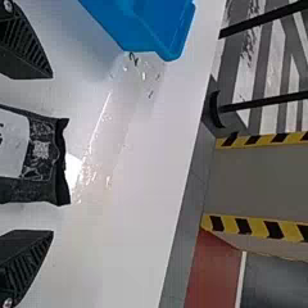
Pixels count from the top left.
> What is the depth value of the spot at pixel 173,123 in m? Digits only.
0.46
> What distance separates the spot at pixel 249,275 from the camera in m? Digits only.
2.67
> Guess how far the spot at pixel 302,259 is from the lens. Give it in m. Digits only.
2.12
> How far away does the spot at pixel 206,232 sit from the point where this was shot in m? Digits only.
2.09
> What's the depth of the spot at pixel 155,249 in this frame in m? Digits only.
0.40
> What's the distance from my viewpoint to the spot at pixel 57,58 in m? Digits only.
0.30
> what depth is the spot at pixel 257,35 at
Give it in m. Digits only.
3.26
